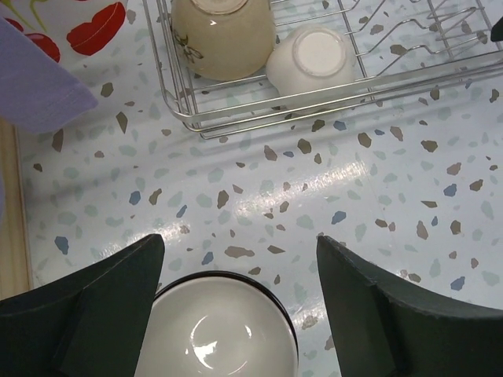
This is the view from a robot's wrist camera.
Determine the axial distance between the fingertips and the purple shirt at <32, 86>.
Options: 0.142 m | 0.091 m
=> 0.091 m
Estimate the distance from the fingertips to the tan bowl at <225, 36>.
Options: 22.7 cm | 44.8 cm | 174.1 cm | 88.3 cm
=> 22.7 cm
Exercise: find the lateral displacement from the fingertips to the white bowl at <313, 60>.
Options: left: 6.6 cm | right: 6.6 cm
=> right: 6.6 cm
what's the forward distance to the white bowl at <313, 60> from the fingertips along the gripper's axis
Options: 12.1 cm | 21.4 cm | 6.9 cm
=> 21.4 cm
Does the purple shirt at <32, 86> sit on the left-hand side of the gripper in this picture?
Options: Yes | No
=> Yes
